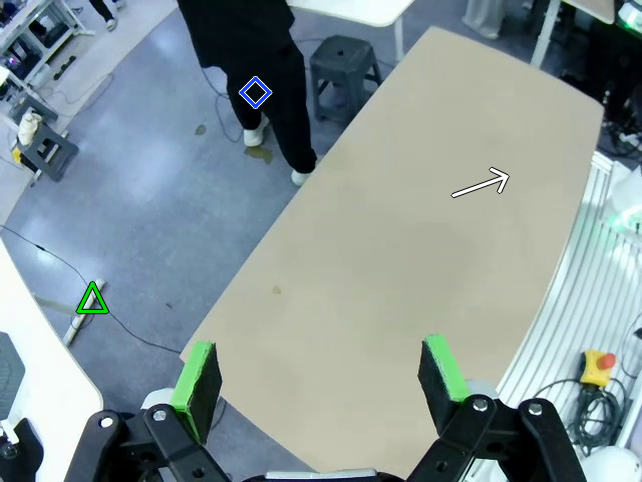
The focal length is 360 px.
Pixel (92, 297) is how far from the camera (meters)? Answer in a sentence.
Pixel (92, 297) has a depth from the camera of 1.89 m.
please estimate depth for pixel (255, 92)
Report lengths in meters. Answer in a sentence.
Relative to the camera, pixel (255, 92) sits at a depth of 1.25 m.
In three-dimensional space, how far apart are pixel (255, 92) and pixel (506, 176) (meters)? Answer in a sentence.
Going straight from pixel (255, 92) to pixel (506, 176) covers 0.92 m.
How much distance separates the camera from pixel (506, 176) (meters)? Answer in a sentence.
From the viewpoint of this photo, pixel (506, 176) is 0.77 m away.
